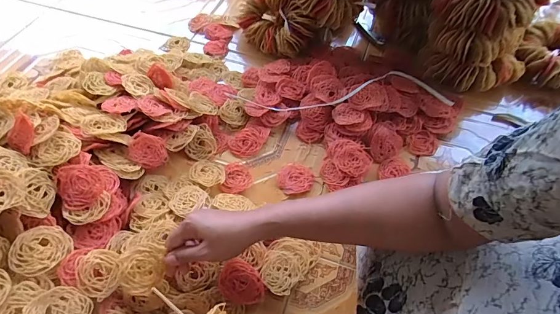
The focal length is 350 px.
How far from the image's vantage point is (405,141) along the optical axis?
0.659m

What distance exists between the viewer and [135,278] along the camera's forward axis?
16.65 inches

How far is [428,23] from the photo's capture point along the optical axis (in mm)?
704

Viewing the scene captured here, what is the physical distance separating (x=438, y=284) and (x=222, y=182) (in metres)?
0.351

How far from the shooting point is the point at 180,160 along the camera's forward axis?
0.637 metres

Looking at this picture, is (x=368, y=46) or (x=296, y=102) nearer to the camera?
(x=296, y=102)

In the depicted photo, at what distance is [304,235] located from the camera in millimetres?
433

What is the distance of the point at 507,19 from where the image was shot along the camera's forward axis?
606 mm

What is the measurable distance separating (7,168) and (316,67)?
1.754ft

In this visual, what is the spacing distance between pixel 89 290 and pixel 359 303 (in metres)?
0.342

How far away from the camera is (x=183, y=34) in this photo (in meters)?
0.855

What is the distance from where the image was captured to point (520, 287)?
15.10 inches

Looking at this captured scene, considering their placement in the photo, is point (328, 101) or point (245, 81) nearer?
point (328, 101)

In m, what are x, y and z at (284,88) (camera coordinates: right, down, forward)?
(0.009, -0.137, 0.706)

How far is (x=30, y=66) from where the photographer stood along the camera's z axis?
0.771m

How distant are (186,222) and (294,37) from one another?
0.487 m

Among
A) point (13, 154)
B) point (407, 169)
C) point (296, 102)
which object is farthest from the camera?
point (296, 102)

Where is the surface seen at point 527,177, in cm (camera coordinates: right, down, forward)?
(20.1, 1.7, 28.8)

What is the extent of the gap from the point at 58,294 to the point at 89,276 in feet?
0.123

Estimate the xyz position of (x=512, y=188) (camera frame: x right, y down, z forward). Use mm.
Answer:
(199, 27, 305)

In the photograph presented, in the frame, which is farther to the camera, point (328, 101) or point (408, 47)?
point (408, 47)

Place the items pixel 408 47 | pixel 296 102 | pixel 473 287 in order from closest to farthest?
pixel 473 287 → pixel 296 102 → pixel 408 47

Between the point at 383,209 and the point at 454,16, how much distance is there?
44.4cm
